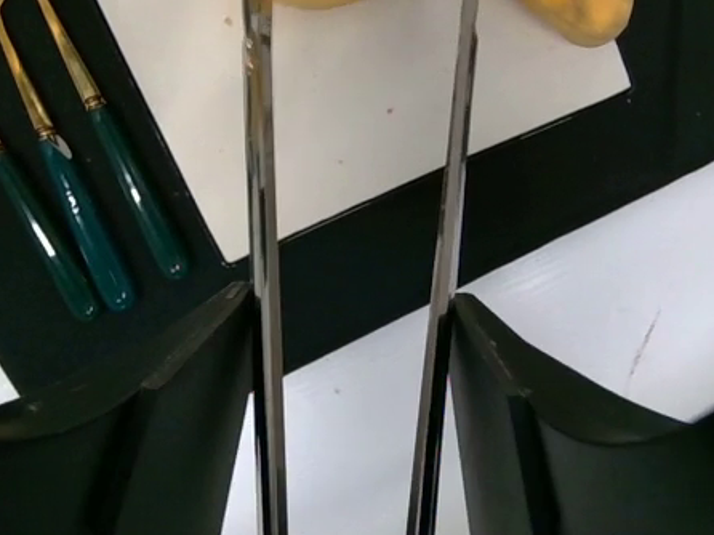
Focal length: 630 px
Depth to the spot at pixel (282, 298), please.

309 mm

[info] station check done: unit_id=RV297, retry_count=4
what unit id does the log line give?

RV297

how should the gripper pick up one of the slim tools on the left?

pinch gently across the middle of its handle

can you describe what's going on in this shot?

a gripper with two shiny metal fingers is reaching over a dark mat on a white surface. a flat white board or sheet lies on the mat with some yellowish objects at the top edge of the view. off to the left are a few slim tools with glossy green handles.

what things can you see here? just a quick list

green-handled tools, white flat sheet, dark mat, yellowish objects, white surface, gripper fingers

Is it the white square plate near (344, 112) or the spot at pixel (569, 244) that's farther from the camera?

the spot at pixel (569, 244)

